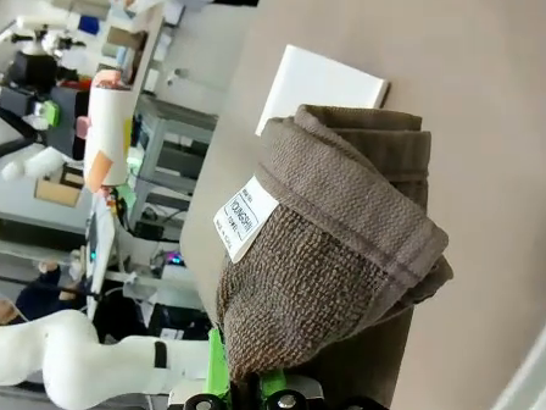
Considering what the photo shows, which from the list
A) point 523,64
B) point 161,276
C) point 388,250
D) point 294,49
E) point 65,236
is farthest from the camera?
point 65,236

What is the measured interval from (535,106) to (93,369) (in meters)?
0.712

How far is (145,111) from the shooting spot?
91.85 inches

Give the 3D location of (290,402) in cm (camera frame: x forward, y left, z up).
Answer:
(9.7, -0.5, -4.6)

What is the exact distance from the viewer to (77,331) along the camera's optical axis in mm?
717

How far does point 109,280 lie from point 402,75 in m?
2.149

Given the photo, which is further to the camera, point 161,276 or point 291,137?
point 161,276

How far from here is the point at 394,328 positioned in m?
0.137

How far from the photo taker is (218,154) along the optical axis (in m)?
0.833

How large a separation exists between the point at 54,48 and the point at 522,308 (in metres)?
0.669

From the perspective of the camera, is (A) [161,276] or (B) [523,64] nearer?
(B) [523,64]

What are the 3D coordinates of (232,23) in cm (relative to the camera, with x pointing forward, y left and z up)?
(393.1, 35.5, 169.7)

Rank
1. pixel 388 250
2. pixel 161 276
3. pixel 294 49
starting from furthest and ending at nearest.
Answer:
pixel 161 276, pixel 294 49, pixel 388 250

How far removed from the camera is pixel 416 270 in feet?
0.359

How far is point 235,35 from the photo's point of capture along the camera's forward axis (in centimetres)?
386.4

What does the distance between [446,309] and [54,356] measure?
62.3 cm

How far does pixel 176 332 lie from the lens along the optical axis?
207.2 centimetres

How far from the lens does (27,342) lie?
0.655 m

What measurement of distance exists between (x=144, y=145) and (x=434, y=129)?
1956 mm

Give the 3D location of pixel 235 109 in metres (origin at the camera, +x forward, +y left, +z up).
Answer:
(0.796, 0.066, 0.174)

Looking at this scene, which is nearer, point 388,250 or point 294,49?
point 388,250

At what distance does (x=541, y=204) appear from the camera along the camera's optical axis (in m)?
0.273

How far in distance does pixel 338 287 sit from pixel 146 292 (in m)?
2.357
